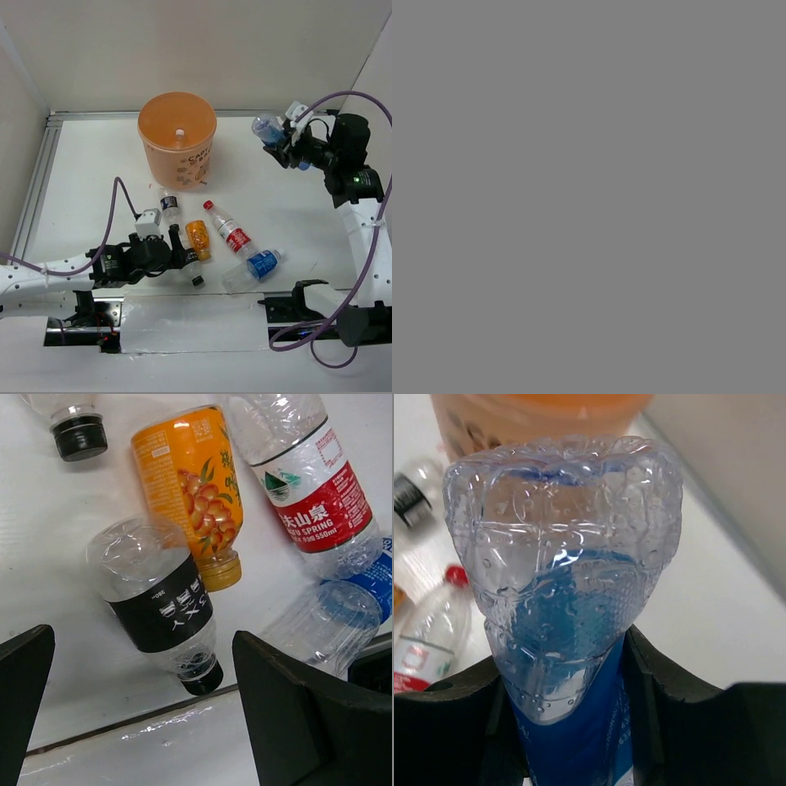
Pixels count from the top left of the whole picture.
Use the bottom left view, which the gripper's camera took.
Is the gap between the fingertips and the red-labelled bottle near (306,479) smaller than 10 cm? No
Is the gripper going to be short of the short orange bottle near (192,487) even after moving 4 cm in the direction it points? Yes
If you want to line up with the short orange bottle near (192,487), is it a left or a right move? Right
